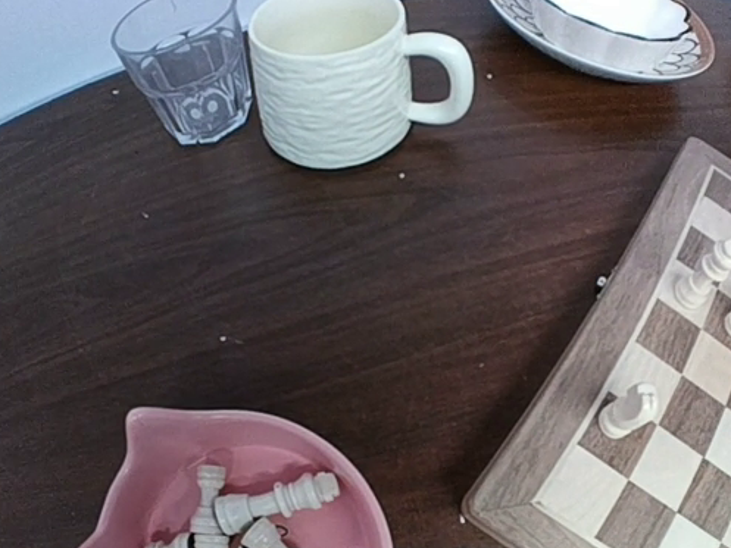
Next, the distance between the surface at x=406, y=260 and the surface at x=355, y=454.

About 0.109 m.

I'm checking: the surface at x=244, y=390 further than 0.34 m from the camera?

No.

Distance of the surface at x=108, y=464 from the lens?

About 0.225 m.

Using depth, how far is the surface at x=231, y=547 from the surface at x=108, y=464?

About 0.087 m.

